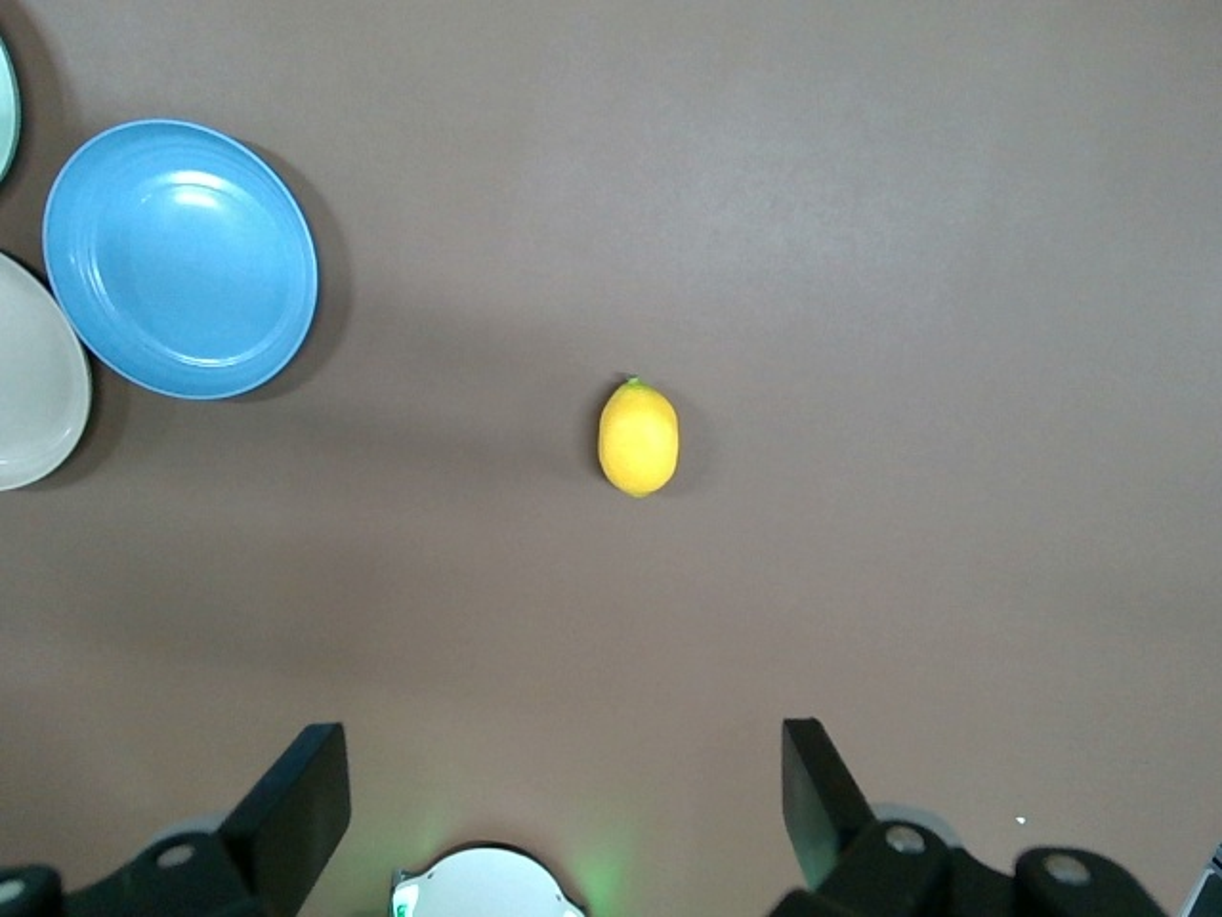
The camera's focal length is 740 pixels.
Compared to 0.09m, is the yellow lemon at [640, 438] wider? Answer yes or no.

no

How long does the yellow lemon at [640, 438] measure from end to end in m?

around 0.083m

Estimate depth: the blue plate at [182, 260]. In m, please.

Looks like 0.551m.

